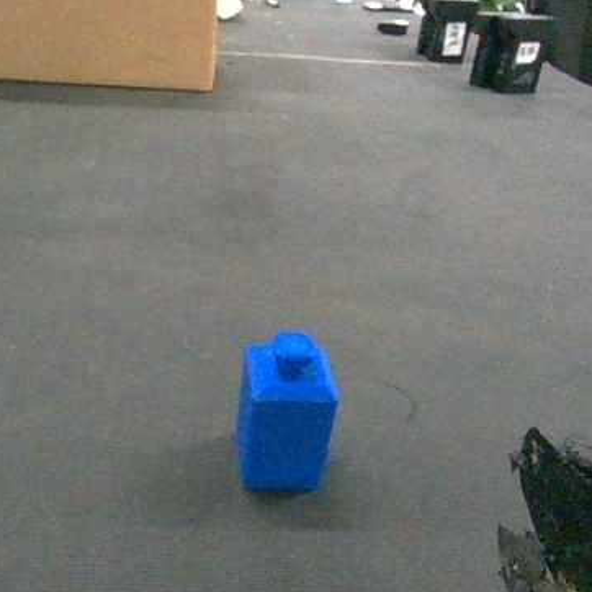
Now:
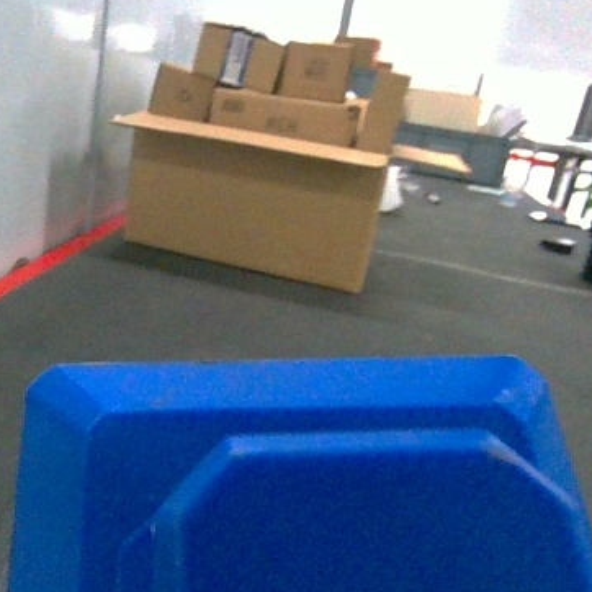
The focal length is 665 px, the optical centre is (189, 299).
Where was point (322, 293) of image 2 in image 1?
[174, 96]
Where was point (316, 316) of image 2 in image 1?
[171, 116]
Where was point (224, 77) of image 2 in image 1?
out of view
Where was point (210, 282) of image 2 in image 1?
[55, 102]
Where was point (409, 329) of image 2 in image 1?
[264, 115]
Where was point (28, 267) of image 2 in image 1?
out of view
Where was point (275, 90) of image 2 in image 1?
out of view
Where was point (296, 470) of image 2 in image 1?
on the gripper
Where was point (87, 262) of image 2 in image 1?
out of view
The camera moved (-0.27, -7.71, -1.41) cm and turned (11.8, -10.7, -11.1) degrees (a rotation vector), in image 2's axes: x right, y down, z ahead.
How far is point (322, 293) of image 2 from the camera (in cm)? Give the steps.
Same point in image 1: (174, 96)
Lens distortion: small
Without the rotation = (174, 96) rotated by (-11.8, 10.7, 11.1) degrees = (323, 249)
Disparity in y = 249 − 293 = -44 px
Pixels from centre = 249 − 299 = -50 px
Depth = (focal length × move down − pixels from centre × move ahead) / disparity = (665 × (-7.71) − (-50) × (-1.41)) / (-44) = (-5127.15 − 70.5) / (-44) = -5197.65 / (-44) = 118.1 cm
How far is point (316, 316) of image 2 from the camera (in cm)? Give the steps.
Same point in image 1: (171, 116)
Lens distortion: small
Without the rotation = (171, 116) rotated by (-11.8, 10.7, 11.1) degrees = (316, 267)
Disparity in y = 267 − 316 = -49 px
Pixels from centre = 267 − 299 = -32 px
Depth = (focal length × move down − pixels from centre × move ahead) / disparity = (665 × (-7.71) − (-32) × (-1.41)) / (-49) = (-5127.15 − 45.12) / (-49) = -5172.27 / (-49) = 105.6 cm
